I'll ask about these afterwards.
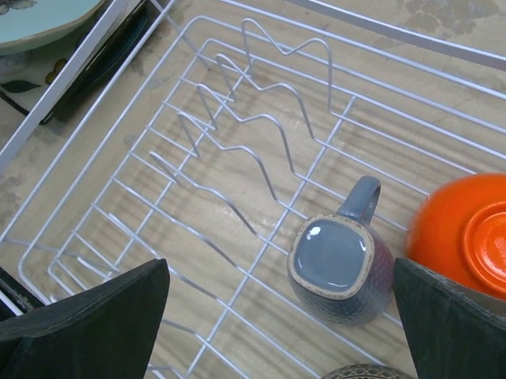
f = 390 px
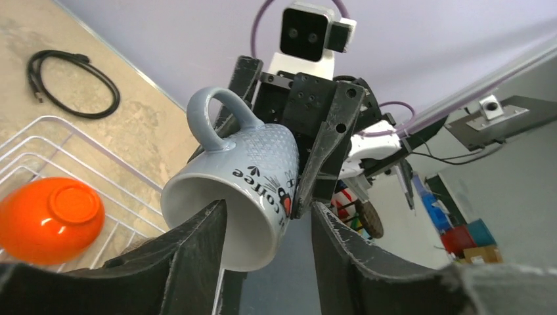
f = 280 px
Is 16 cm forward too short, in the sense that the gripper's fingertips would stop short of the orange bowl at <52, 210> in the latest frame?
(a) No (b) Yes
a
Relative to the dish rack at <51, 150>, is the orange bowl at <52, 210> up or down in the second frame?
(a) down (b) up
a
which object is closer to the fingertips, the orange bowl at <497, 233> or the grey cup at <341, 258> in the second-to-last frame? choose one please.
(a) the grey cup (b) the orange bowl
a
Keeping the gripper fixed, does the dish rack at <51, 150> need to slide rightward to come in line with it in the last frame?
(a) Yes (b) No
a
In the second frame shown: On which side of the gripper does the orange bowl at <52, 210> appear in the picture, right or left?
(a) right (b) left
b
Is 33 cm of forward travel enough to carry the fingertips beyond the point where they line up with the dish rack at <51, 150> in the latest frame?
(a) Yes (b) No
a
